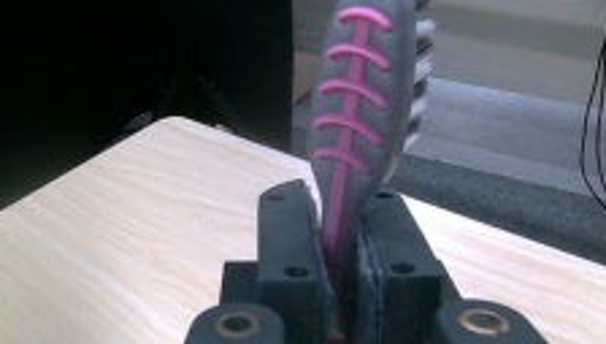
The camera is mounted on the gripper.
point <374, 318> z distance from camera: 0.081 meters
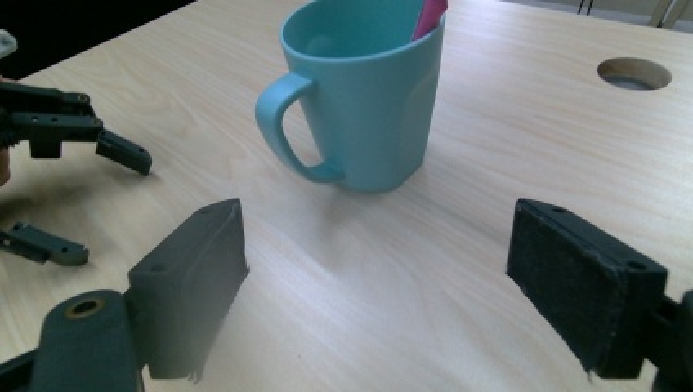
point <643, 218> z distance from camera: 0.198 meters
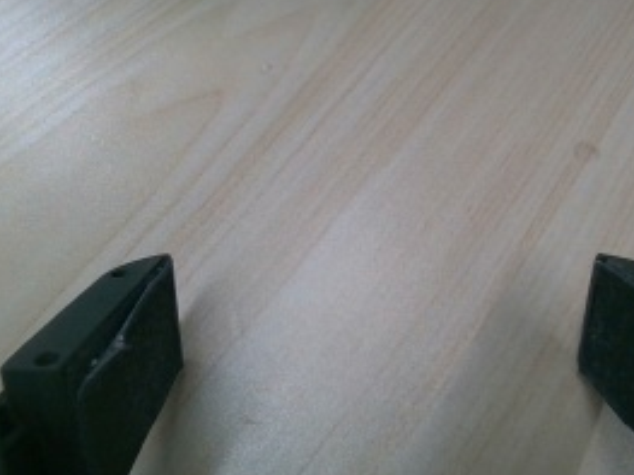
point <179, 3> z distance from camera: 0.160 meters
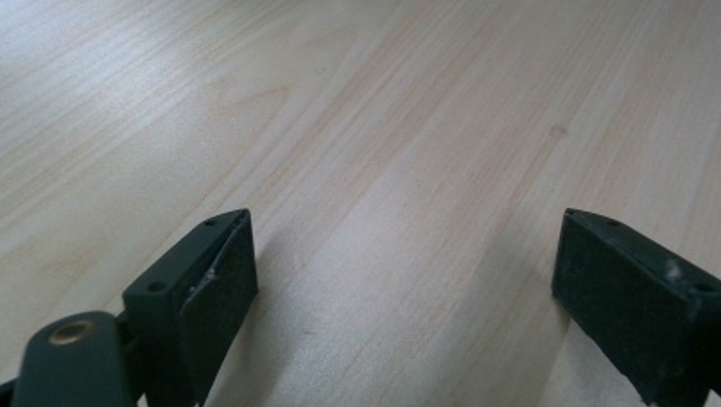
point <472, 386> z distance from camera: 0.094 meters
